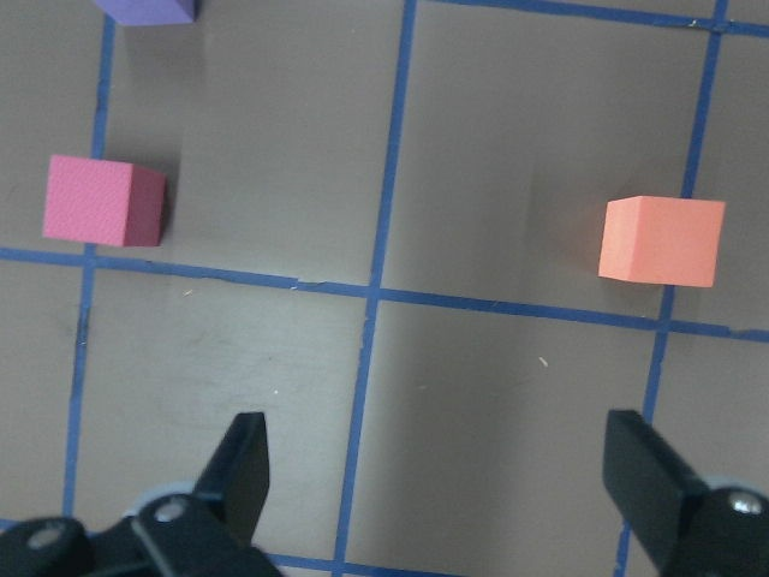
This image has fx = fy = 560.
Question: Turn this picture through a half turn: is the pink block at (100, 201) then on the right or left of it? Return JSON.
Answer: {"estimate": "right"}

Question: A curtain drawn across the picture starting from the left side would cover which first, the blue tape grid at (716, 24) or the pink block at (100, 201)? Return JSON.
Answer: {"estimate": "the pink block"}

Question: Sorting detections by x descending, would the blue tape grid come after or before an object sitting exactly at the image centre? Return JSON.
Answer: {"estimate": "before"}

Question: Hand placement for shoving the orange block at (661, 239) toward the gripper: left or right side of it, from the camera's view? Return JSON.
Answer: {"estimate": "right"}

